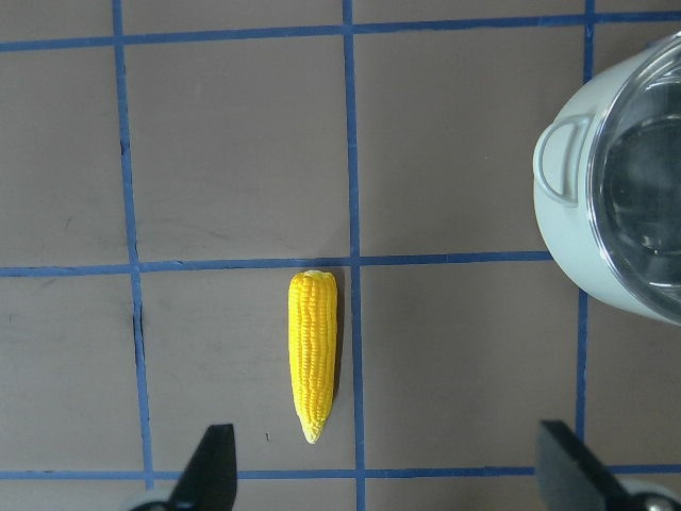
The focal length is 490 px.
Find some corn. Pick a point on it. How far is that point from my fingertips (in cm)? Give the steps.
Where the fingertips would meet: pixel (381, 433), depth ≈ 16.0 cm
Corn: pixel (313, 357), depth ≈ 49.4 cm
Ahead = object depth - fingertip depth = 49.4 - 16.0 = 33.4 cm
Right of the fingertips ≈ -4.4 cm
Down from the fingertips ≈ 4.4 cm
Straight-line distance = √(ahead² + right² + down²) = √(33.4² + (-4.4)² + 4.4²) = 34.0 cm
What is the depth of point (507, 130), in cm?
50.8
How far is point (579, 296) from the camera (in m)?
0.521
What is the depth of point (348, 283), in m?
0.531
